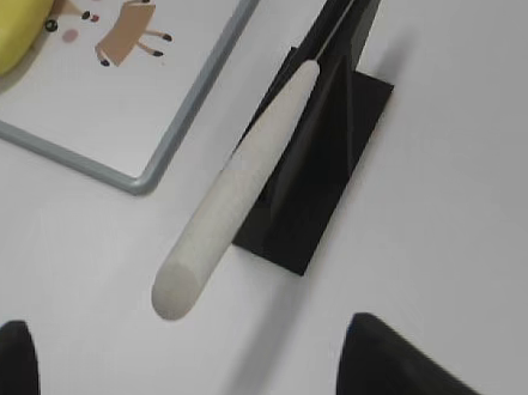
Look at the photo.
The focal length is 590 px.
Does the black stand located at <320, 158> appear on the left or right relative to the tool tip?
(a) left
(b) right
b
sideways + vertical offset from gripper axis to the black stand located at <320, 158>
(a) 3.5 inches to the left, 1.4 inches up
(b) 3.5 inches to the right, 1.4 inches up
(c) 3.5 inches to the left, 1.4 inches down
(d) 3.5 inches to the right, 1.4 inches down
d
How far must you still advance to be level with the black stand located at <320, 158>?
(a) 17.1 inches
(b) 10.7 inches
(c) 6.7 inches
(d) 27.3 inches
b
